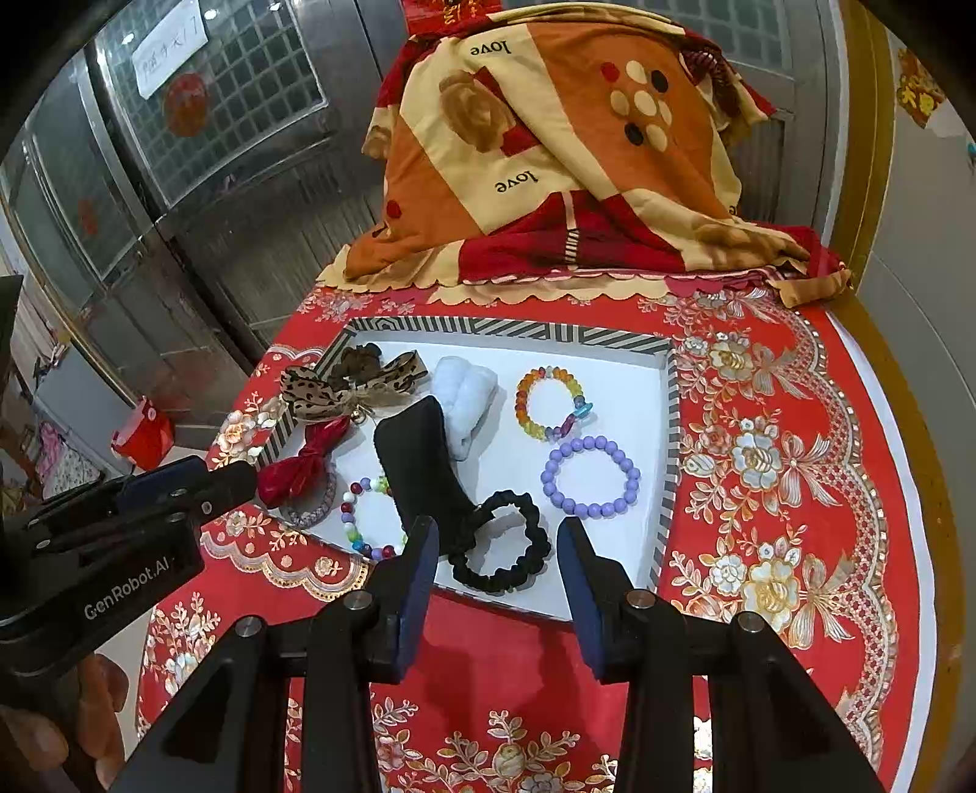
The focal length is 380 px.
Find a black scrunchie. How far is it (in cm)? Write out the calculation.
Position in the image: (526, 565)
Edge pixels: (448, 560), (540, 527)
Apparent span = sqrt((540 - 448)**2 + (560 - 527)**2) = 98 px
Physical span ~ 6.2 cm
Depth = focal length * physical span / apparent span = 380 * 6.2 / 98 = 24.0 cm
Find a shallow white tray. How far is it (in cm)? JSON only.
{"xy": [625, 373], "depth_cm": 31.1}
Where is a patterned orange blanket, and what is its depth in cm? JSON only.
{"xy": [560, 138], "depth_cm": 36.8}
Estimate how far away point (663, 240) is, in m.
0.379
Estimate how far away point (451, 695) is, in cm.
19.5
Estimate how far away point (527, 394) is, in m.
0.315
